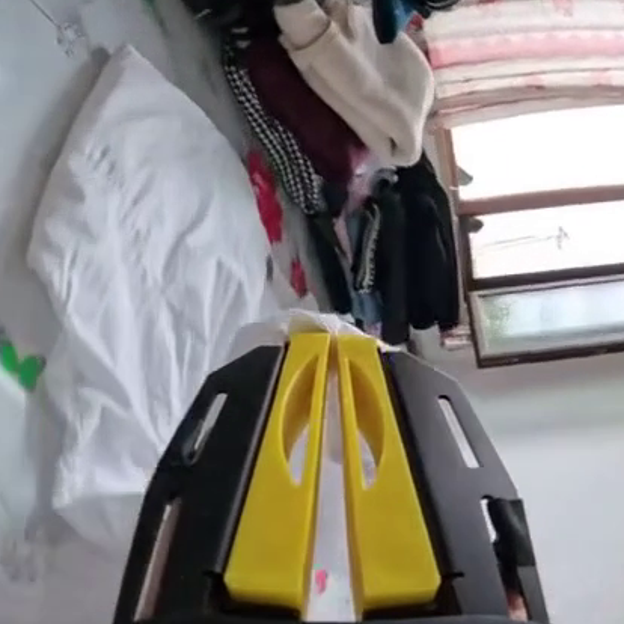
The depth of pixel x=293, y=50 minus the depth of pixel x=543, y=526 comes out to -1.1 metres.
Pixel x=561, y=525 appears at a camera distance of 1.6 metres.
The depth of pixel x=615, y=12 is 1.1 metres.
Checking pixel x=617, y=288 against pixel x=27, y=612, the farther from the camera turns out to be pixel x=617, y=288.
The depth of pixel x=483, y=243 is 2.3 metres.
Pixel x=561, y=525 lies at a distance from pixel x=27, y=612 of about 2.2 metres.
